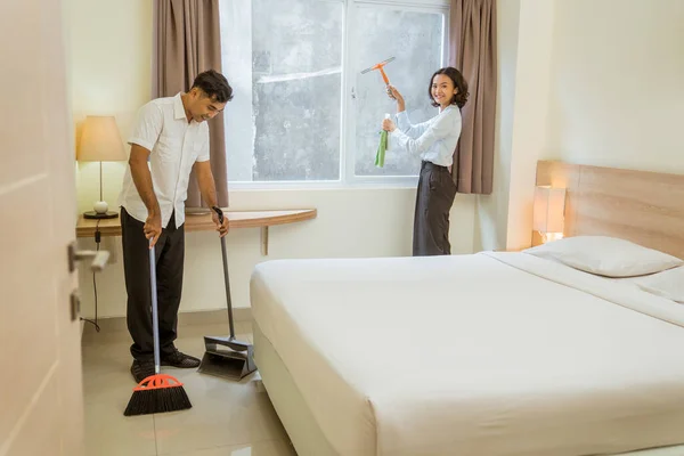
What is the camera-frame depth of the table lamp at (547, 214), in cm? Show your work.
Edges: (548, 185), (545, 242)
Real size parallel to the image plane ≈ 34.3 cm
Size in the image = √((548 − 545)² + (242 − 185)²) = 57 px
Focal length ≈ 660 px
Distance from the camera = focal length × real size / size in the image = 660 × 34.3 / 57 = 397.2 cm
